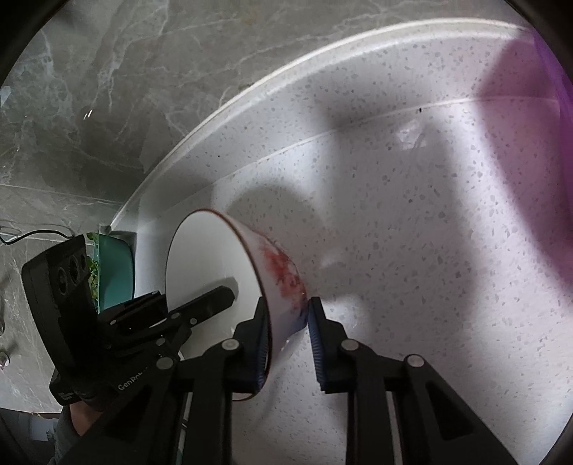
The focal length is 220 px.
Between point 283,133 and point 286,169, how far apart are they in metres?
0.030

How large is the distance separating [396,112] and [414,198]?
65 mm

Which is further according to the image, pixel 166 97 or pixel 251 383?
pixel 166 97

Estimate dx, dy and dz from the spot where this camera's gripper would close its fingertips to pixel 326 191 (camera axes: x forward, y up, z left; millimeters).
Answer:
(17, 75, -26)

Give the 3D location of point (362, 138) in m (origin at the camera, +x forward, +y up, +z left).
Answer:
(0.133, 0.076, -0.053)

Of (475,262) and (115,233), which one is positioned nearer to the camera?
(475,262)

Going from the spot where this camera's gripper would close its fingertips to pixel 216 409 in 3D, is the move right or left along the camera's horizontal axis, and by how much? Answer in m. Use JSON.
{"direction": "left", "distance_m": 0.021}

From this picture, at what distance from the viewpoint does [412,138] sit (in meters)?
0.112

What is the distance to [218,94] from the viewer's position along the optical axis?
11.9 cm

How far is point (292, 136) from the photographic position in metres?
0.156

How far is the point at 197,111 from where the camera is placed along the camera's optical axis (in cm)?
13.1

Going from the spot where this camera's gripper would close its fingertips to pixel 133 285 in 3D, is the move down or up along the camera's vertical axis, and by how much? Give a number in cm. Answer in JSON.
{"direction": "down", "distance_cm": 4.3}

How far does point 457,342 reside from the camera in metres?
0.088

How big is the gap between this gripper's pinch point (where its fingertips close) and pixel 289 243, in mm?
51

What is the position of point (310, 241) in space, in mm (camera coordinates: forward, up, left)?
(151, 4, -16)

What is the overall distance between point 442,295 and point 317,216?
0.318 feet

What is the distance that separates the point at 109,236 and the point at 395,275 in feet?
1.693

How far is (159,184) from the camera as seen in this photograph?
0.712 ft

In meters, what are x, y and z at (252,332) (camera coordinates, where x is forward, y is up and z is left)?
(0.086, -0.035, 0.014)

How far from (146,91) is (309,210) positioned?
0.149 meters

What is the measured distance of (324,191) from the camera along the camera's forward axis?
0.484 feet

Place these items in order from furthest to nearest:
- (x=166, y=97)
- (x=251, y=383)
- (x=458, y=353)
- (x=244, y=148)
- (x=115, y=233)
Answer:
(x=115, y=233) → (x=244, y=148) → (x=166, y=97) → (x=458, y=353) → (x=251, y=383)

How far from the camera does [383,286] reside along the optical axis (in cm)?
12.0

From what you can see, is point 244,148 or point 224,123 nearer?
point 224,123

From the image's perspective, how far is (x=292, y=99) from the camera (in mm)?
118

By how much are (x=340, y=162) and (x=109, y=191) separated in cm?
29.4

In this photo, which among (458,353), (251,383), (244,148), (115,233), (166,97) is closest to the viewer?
(251,383)
